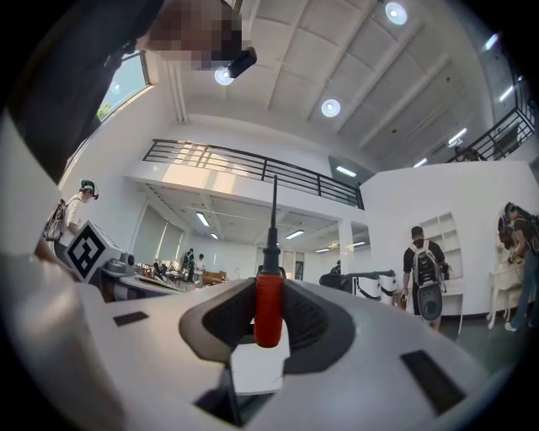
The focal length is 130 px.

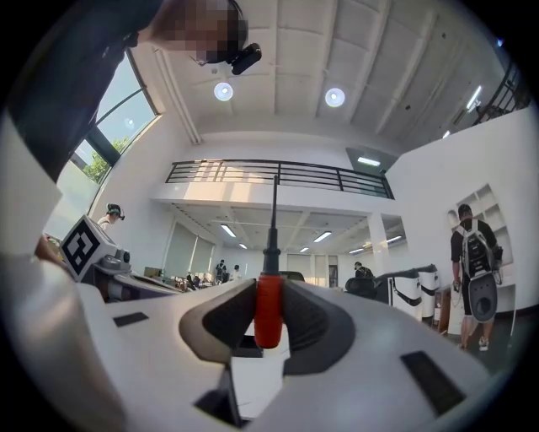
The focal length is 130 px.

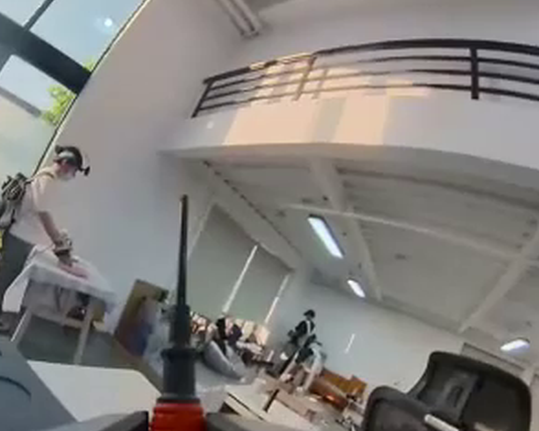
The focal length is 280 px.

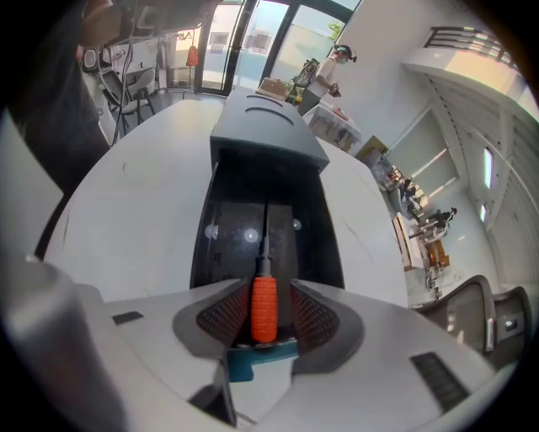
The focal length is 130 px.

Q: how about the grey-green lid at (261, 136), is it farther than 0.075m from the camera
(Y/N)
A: Y
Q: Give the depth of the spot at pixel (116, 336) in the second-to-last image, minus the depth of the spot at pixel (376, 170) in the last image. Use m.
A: 0.83m
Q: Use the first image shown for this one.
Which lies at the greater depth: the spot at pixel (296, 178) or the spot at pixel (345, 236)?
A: The spot at pixel (296, 178)
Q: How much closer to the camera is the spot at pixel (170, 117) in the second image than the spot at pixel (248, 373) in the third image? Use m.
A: 2.54m
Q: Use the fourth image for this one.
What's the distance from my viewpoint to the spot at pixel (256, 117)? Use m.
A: About 0.18m
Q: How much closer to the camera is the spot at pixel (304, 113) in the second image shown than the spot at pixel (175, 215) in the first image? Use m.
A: 0.66m
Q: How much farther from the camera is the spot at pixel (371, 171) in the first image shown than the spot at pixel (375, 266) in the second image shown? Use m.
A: 2.41m
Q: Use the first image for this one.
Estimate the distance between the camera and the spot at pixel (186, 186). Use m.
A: About 2.25m
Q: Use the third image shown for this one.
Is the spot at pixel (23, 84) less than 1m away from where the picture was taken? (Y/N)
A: N
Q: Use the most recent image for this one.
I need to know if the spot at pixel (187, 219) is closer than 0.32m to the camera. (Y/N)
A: Y
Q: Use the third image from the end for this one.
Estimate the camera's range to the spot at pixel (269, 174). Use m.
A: About 3.03m
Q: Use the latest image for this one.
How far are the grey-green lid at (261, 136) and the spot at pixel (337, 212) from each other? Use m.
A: About 0.20m
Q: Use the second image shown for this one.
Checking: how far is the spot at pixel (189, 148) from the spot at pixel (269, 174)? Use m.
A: About 3.29m
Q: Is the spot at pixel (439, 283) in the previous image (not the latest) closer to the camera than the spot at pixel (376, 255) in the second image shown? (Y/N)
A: N
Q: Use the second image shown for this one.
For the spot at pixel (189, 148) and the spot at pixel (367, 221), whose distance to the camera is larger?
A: The spot at pixel (189, 148)
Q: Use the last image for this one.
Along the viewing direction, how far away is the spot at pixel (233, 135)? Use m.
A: About 0.13m
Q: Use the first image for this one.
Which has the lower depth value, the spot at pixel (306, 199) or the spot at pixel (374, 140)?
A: The spot at pixel (306, 199)
